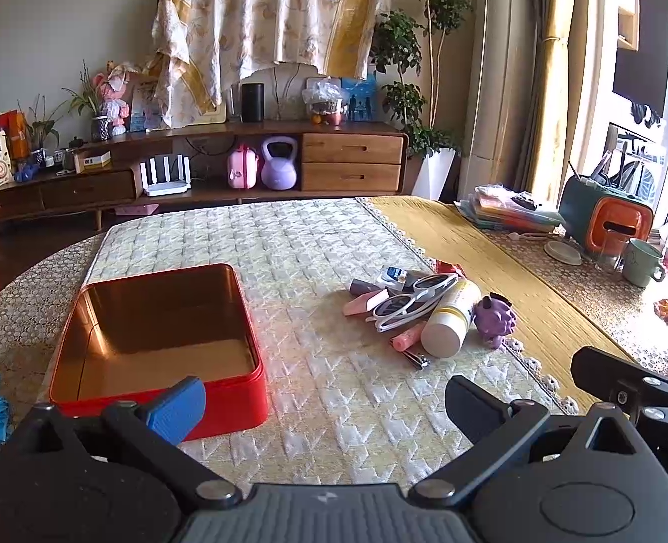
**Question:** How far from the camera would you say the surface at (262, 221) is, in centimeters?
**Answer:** 67.2cm

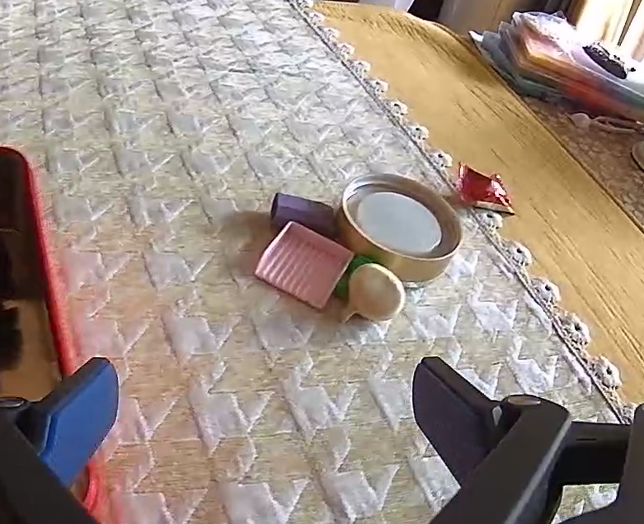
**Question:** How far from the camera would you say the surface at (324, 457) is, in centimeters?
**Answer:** 26.4cm

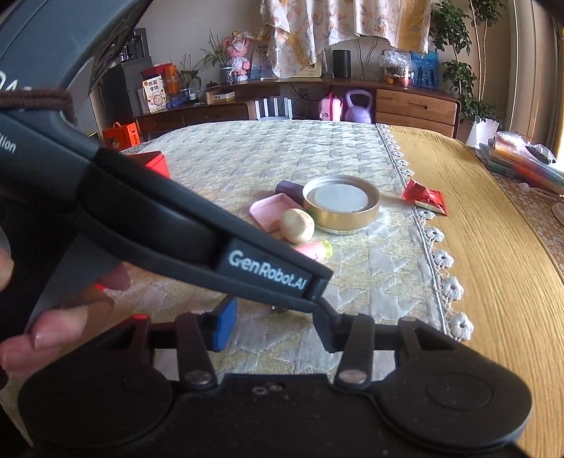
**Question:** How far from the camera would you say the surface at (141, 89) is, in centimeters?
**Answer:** 184.7cm

